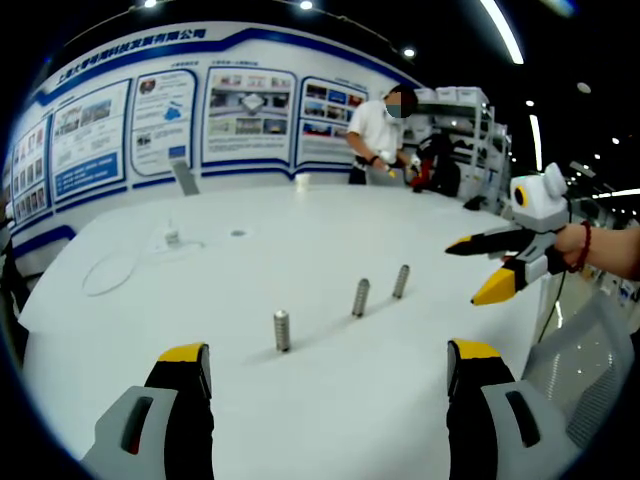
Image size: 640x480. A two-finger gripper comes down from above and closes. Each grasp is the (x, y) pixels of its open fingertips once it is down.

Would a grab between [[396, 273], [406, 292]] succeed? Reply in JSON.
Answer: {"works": true}

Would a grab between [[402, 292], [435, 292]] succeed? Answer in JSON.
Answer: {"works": false, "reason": "misses"}

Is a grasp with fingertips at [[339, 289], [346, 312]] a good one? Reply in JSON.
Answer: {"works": false, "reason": "misses"}

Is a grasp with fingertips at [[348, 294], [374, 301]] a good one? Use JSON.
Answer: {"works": true}

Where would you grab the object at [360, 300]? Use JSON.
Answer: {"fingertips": [[339, 293], [383, 305]]}

